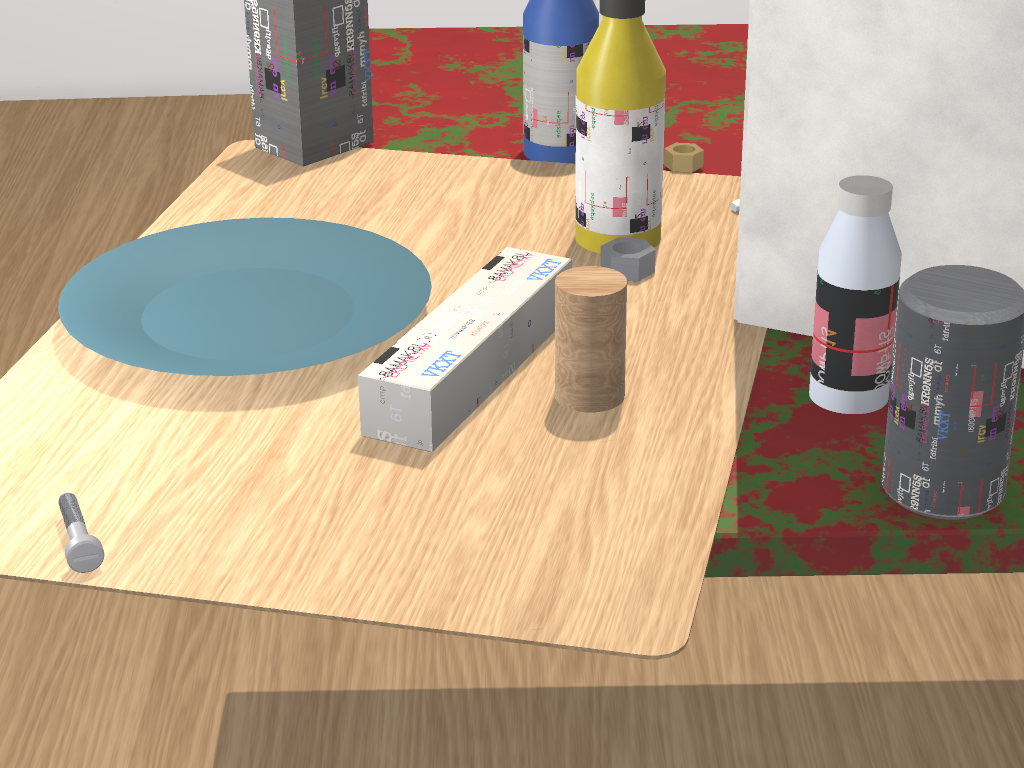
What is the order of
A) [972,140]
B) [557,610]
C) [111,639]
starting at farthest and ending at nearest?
[111,639] > [972,140] > [557,610]

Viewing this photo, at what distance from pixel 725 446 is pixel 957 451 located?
143 millimetres

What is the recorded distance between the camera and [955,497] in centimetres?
103.5

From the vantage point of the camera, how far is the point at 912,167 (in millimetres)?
1158

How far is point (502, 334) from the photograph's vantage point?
3.828 feet

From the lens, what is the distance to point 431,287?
4.126 feet

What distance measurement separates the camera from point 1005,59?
3.631 feet

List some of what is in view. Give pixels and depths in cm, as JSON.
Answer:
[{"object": "nut", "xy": [683, 157], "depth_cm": 147.4}, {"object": "box", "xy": [461, 351], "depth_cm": 113.1}]

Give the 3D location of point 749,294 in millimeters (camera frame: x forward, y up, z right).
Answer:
(1241, 56, 150)

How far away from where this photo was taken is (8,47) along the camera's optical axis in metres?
3.640

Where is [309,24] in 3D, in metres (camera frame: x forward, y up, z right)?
(1.453, 0.265, -0.149)

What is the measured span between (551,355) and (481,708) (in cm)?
89.5

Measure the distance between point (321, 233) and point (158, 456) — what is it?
11.18 inches

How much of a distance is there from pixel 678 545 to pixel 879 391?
19.7 cm

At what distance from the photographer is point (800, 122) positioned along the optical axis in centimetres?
117.6

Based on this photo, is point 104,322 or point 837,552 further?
point 104,322

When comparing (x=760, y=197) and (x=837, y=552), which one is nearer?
(x=837, y=552)

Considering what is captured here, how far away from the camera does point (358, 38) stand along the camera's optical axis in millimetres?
1493
